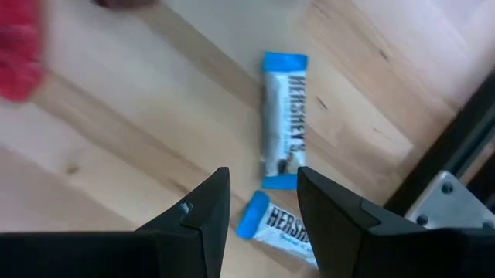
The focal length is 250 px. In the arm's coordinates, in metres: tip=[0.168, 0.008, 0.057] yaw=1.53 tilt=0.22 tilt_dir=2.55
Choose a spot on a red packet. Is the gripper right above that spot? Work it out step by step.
Red packet: at (21, 69)
Going straight down, the gripper lands at: (250, 146)
Offset right in the image ≈ -0.137 m
Offset up in the image ≈ 0.051 m
Image right, in the arm's axes = (cos(yaw), sin(yaw)) = (cos(1.53), sin(1.53)) = (0.041, 0.999)
Image up, in the arm's axes = (-sin(yaw), cos(yaw)) = (-0.999, 0.041)
Move = offset right · image right + offset up · image up = -0.137 · (0.041, 0.999) + 0.051 · (-0.999, 0.041) = (-0.057, -0.135) m
New position = tip + move = (0.168, 0.008) + (-0.057, -0.135) = (0.111, -0.127) m
Length of the move = √((-0.057)² + (-0.135)²) = 0.147 m
Lined up (within 0.02 m)? 0.147 ≥ 0.02, so no
